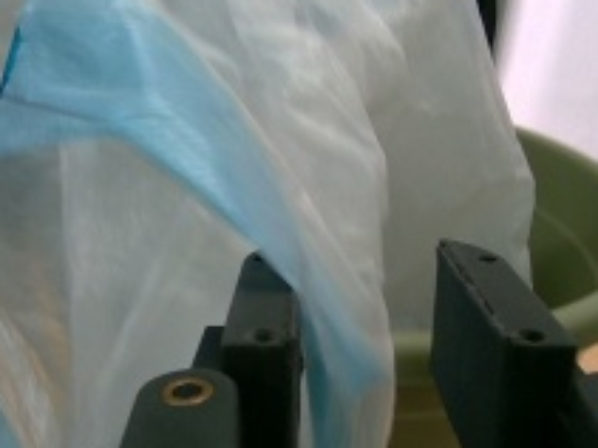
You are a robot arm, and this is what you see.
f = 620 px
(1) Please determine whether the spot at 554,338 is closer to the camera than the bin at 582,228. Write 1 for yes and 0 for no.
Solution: 1
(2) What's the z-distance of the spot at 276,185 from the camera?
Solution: Around 3.8 inches
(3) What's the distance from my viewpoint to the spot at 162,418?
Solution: Around 2.4 inches
